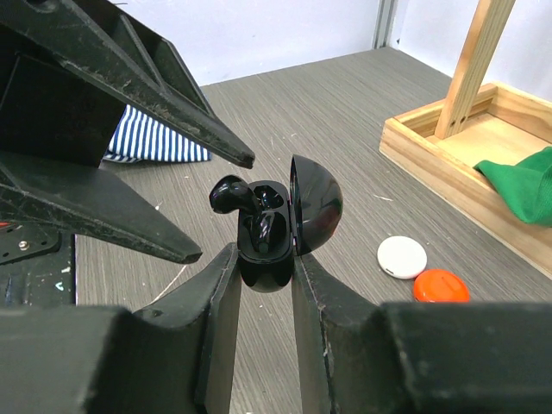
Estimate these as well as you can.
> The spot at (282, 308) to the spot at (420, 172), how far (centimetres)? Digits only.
26.2
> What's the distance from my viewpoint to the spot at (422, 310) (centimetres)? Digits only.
3.4
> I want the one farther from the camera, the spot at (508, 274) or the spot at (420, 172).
spot at (420, 172)
